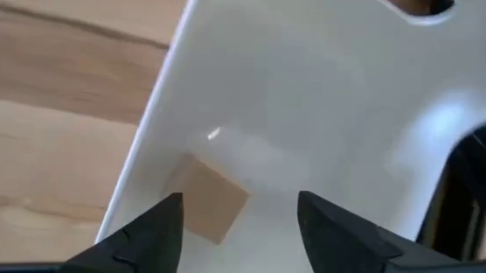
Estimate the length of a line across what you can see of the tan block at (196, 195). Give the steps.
Real size ≈ 4.4 cm
Edge pixels: (171, 180), (234, 220)
Apparent size = √((234 − 171)² + (220 − 180)²) = 75 px
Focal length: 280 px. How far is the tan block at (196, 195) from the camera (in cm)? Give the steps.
Depth = focal length × real size / apparent size = 280 × 4.4 / 75 = 16.4 cm
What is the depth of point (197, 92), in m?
0.15
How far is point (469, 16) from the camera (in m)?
0.20
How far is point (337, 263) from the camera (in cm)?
7.8
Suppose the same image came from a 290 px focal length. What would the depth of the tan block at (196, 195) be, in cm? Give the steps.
Depth = focal length × real size / apparent size = 290 × 4.4 / 75 = 17.0 cm
